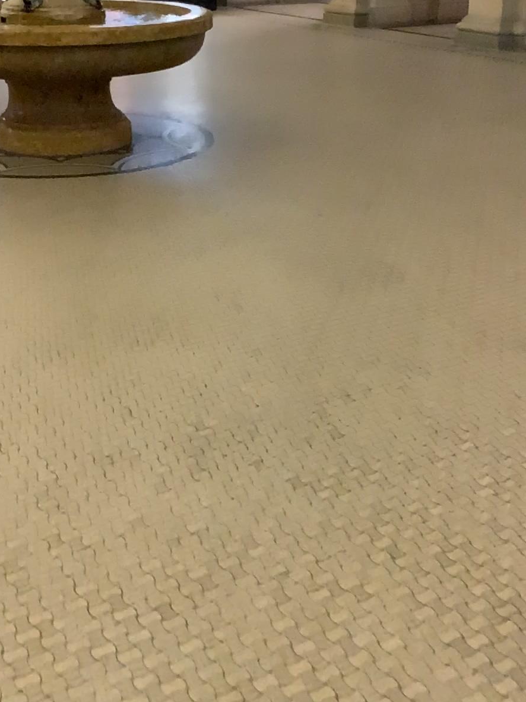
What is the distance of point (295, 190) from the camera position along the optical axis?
4972 mm

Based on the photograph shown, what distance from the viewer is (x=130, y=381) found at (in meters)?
2.96

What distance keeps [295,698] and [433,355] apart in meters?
1.60

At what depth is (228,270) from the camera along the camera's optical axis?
12.8 feet

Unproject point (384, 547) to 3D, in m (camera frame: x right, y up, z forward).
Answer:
(0.28, -0.45, 2.21)

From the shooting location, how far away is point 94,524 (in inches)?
89.5

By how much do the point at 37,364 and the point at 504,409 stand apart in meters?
1.48

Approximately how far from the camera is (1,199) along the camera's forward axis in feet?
15.8

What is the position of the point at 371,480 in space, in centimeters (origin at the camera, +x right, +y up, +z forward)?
(28, -34, 247)

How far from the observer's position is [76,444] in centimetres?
261

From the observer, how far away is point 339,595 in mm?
2053

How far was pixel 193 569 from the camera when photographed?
2.13 meters

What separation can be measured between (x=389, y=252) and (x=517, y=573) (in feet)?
7.19

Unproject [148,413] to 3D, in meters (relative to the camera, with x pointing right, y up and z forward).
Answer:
(-0.34, -0.18, 2.78)

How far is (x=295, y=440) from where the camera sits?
2.65 meters
